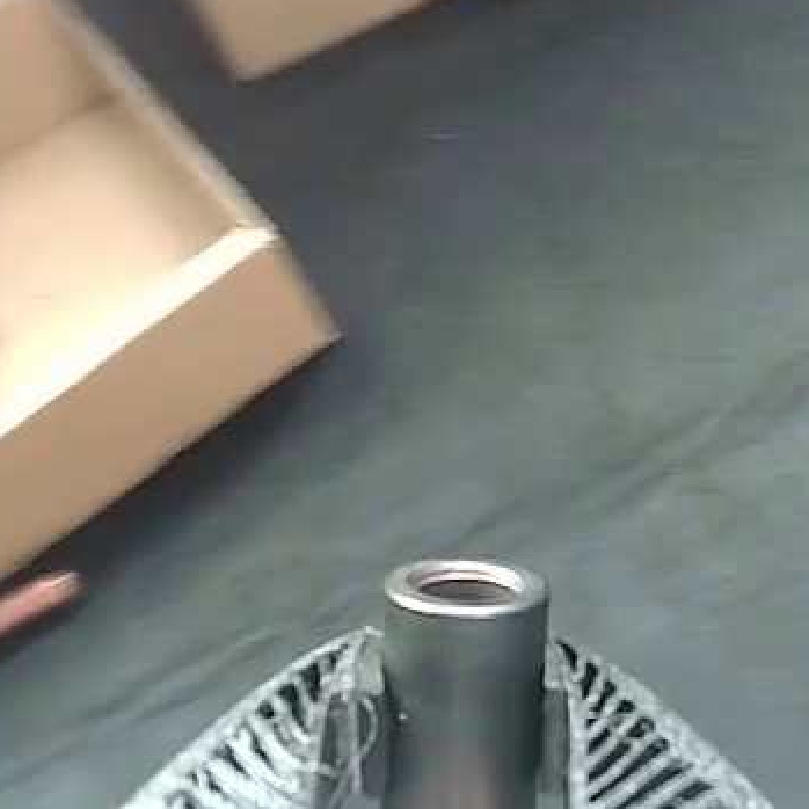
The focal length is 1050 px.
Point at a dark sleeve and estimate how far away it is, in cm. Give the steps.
Location: (462, 749)
Edge pixels: (389, 723), (543, 740)
Span in the image = sqrt((543 - 389)**2 + (740 - 723)**2) = 155 px
Actual span ~ 1.8 cm
Depth = focal length * actual span / span in the image = 1050 * 1.8 / 155 = 12.2 cm
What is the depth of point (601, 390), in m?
0.261
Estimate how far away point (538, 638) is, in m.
0.122
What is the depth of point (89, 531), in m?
0.276
